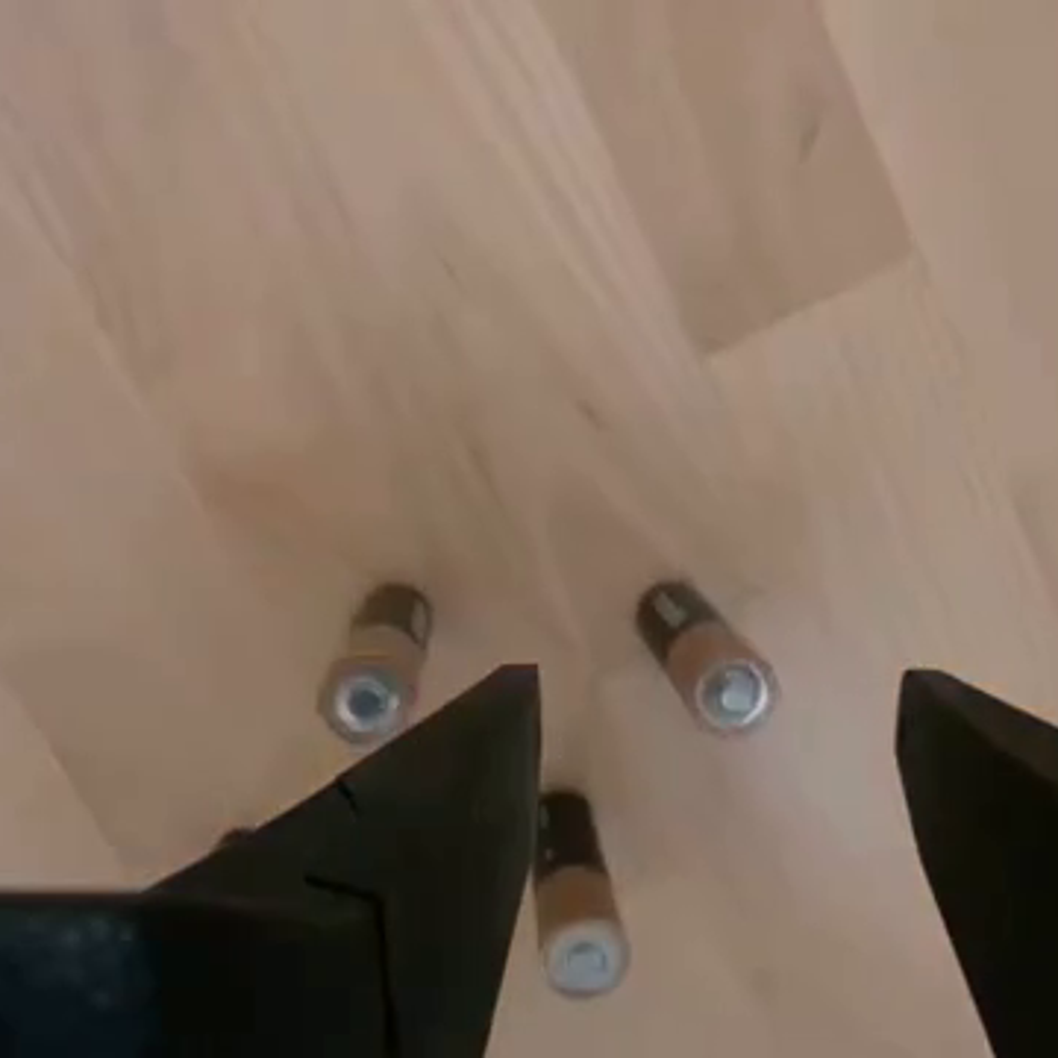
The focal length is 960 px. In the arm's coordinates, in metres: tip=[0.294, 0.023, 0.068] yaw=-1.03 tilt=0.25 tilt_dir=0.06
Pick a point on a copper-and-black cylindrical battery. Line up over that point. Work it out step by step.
Copper-and-black cylindrical battery: pixel (721, 674)
Where the gripper would land: (647, 578)
Offset right in the image ≈ 0.004 m
Offset up in the image ≈ -0.006 m
Image right, in the arm's axes = (cos(yaw), sin(yaw)) = (cos(-1.03), sin(-1.03)) = (0.515, -0.857)
Image up, in the arm's axes = (-sin(yaw), cos(yaw)) = (0.857, 0.515)
Move = offset right * image right + offset up * image up = 0.004 * (0.515, -0.857) + (-0.006) * (0.857, 0.515) = (-0.003, -0.007) m
New position = tip + move = (0.294, 0.023) + (-0.003, -0.007) = (0.291, 0.016) m
Length of the move = sqrt((-0.003)^2 + (-0.007)^2) = 0.008 m
Lined up already (within 0.02 m)? 0.008 < 0.02, so yes
